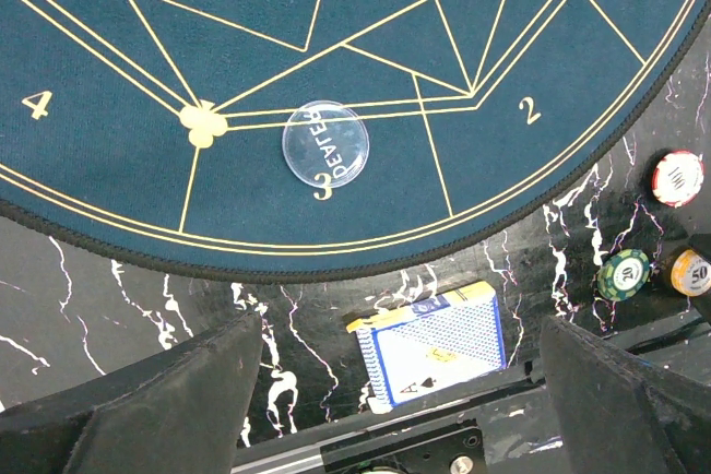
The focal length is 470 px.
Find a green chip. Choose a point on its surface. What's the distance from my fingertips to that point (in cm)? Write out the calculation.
Where the fingertips would meet: at (398, 323), depth ≈ 14.9 cm
Green chip: at (625, 270), depth ≈ 36.8 cm
Ahead = object depth − fingertip depth = 36.8 − 14.9 = 21.9 cm
Right of the fingertips ≈ 17.4 cm
Down from the fingertips ≈ -1.5 cm
Straight-line distance = √(ahead² + right² + down²) = √(21.9² + 17.4² + (-1.5)²) = 28.0 cm
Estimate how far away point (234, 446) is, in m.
0.129
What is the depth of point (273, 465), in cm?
35.4
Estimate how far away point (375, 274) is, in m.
0.318
